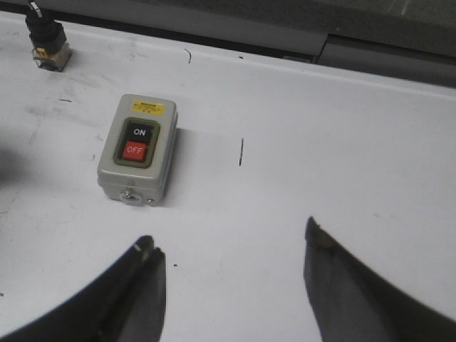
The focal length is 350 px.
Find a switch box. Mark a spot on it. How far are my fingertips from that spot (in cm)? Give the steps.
Where the fingertips would meet: pixel (234, 258), depth: about 11.7 cm
Switch box: pixel (133, 167), depth: about 30.7 cm
Ahead = object depth - fingertip depth = 30.7 - 11.7 = 19.0 cm
Right of the fingertips: about -8.4 cm
Down from the fingertips: about -2.8 cm
Straight-line distance = sqrt(ahead^2 + right^2 + down^2) = sqrt(19.0^2 + (-8.4)^2 + (-2.8)^2) = 21.0 cm
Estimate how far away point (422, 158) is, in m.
0.422
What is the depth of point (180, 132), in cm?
39.7
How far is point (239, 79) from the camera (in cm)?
45.5
